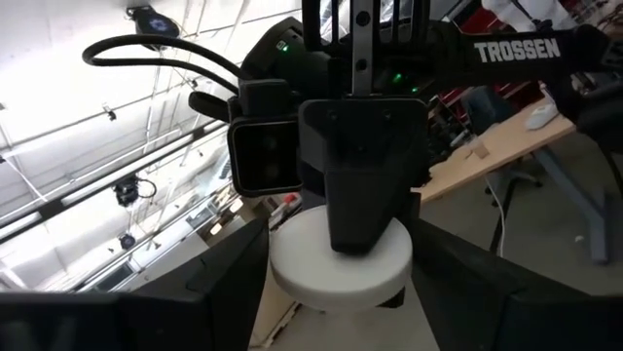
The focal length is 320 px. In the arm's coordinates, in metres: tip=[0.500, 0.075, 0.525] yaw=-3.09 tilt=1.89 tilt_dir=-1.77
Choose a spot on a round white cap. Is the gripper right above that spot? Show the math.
Round white cap: pixel (336, 282)
Where the gripper would land: (342, 233)
Gap right in the picture ≈ -0.009 m
Gap up in the picture ≈ -0.022 m
Picture right, in the arm's axes = (cos(yaw), sin(yaw)) = (cos(-3.09), sin(-3.09)) = (-0.999, -0.052)
Picture up, in the arm's axes = (-sin(yaw), cos(yaw)) = (0.052, -0.999)
Move = gap right * picture right + gap up * picture up = -0.009 * (-0.999, -0.052) + (-0.022) * (0.052, -0.999) = (0.008, 0.022) m
Target = tip + move = (0.500, 0.075) + (0.008, 0.022) = (0.508, 0.097) m
Length of the move = sqrt(0.008^2 + 0.022^2) = 0.023 m
Lined up (within 0.02 m)? 0.023 >= 0.02, so no
